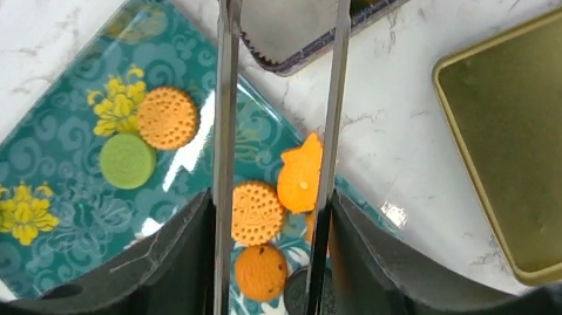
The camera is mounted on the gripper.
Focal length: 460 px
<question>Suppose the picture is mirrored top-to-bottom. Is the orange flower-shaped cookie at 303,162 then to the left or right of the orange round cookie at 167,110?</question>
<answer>right</answer>
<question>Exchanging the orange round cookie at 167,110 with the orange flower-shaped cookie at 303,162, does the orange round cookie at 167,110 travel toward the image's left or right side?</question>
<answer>right</answer>
